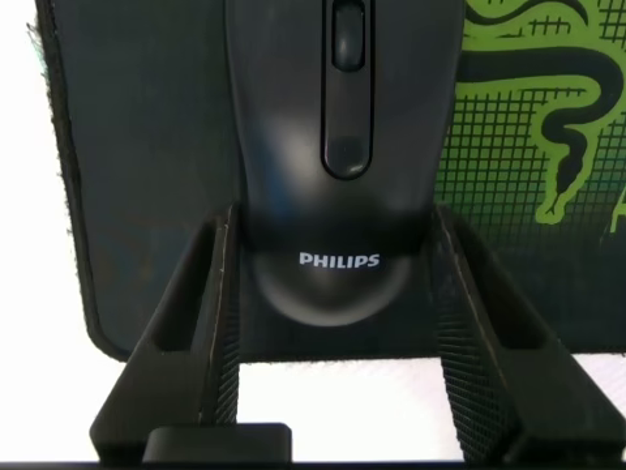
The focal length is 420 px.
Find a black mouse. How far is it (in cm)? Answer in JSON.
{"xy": [344, 63], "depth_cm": 9.1}
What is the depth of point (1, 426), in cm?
16.3
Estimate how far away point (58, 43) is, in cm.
11.9
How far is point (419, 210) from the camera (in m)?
0.106
